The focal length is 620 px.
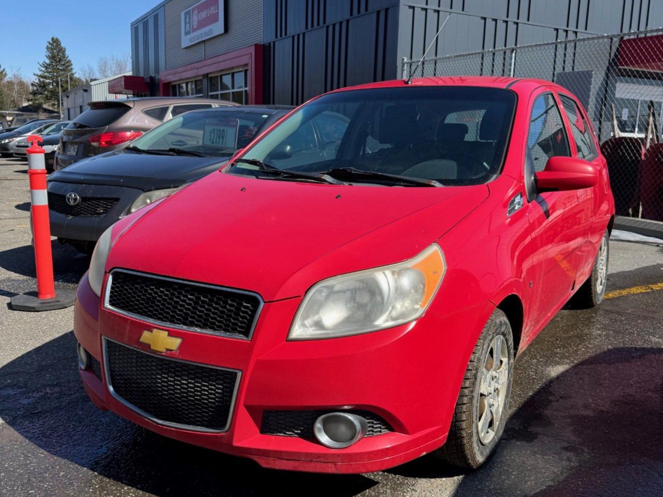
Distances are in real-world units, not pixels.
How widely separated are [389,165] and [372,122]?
1.76 ft

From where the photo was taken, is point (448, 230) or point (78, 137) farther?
point (78, 137)

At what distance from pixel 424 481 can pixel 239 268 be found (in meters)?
1.16

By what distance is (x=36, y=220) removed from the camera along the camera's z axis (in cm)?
452

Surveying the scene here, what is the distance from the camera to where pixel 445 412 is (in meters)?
2.19

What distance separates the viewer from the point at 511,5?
594 inches

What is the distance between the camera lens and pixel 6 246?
6.91m

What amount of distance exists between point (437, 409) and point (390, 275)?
1.66ft

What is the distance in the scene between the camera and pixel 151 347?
2178 mm

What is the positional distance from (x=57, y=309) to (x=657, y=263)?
6094mm

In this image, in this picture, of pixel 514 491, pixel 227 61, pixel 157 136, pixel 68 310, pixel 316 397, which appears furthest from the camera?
pixel 227 61

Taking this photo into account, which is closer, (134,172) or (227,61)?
(134,172)

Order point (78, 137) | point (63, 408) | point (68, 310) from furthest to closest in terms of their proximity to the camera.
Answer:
point (78, 137) → point (68, 310) → point (63, 408)

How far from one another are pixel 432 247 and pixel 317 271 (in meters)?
0.43

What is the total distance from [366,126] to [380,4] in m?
11.5

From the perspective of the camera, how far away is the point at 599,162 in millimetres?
4402

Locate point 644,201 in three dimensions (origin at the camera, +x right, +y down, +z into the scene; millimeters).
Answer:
(4660, -698, 9180)

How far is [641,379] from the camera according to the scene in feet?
11.8

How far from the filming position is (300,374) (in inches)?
78.8

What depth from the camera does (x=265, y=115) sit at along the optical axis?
21.6ft

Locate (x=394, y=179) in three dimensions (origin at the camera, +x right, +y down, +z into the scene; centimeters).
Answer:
(29, -32, 286)

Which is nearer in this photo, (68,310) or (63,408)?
(63,408)

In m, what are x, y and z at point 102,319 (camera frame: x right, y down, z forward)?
(-0.87, 0.27, 2.36)
